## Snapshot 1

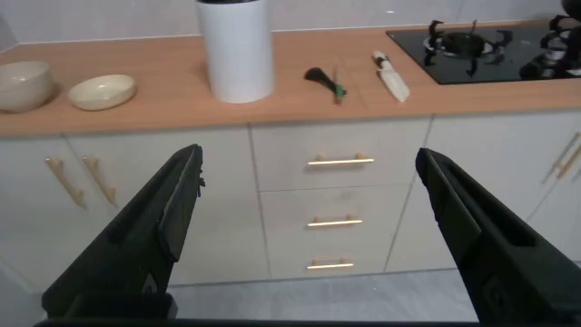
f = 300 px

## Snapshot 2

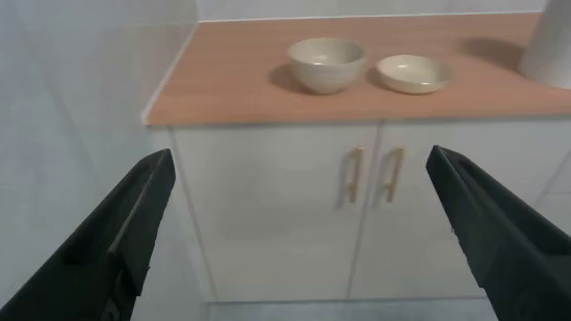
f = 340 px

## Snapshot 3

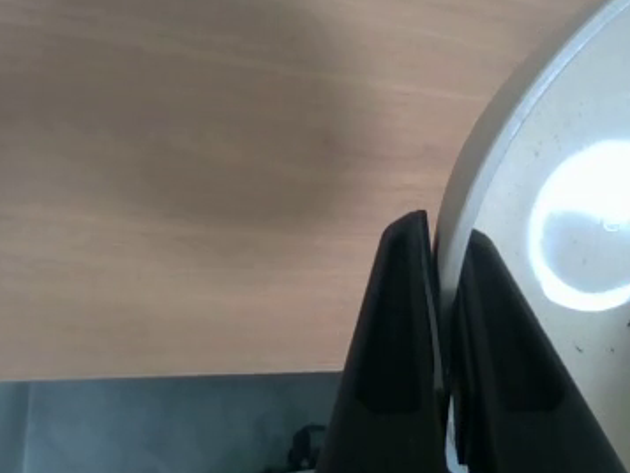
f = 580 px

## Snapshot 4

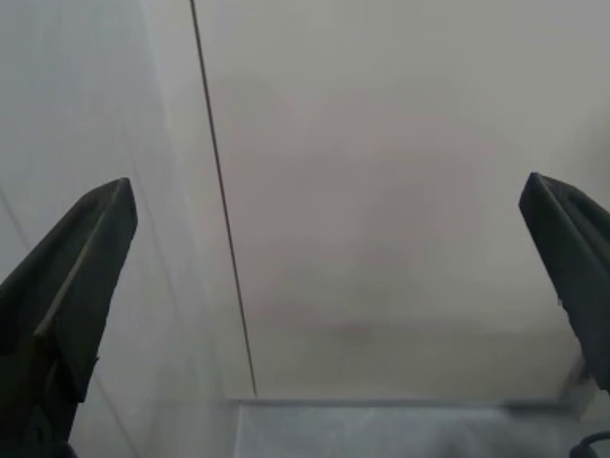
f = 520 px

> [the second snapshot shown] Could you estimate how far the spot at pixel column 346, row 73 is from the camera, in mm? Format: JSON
{"answer_mm": 580}
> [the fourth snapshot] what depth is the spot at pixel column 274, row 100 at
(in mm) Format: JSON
{"answer_mm": 369}
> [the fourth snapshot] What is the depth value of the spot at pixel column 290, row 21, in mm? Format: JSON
{"answer_mm": 330}
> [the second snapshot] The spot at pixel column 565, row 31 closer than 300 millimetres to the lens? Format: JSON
{"answer": false}
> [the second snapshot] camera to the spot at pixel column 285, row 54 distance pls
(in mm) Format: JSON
{"answer_mm": 801}
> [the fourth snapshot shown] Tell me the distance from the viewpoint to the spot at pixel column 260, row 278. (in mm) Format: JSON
{"answer_mm": 497}
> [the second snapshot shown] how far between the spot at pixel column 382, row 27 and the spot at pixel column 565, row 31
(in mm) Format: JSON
{"answer_mm": 436}
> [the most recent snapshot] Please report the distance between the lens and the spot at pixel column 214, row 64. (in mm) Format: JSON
{"answer_mm": 350}
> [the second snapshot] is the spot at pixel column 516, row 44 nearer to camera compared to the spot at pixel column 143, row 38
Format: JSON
{"answer": false}
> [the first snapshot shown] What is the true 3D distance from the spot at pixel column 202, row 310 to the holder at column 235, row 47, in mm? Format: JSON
{"answer_mm": 893}
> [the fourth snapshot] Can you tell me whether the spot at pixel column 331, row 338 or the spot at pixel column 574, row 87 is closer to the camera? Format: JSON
{"answer": "spot at pixel column 574, row 87"}
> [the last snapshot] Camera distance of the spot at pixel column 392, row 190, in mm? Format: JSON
{"answer_mm": 428}
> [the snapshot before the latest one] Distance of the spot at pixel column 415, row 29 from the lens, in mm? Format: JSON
{"answer_mm": 328}
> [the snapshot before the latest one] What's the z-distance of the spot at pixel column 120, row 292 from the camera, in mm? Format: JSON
{"answer_mm": 251}
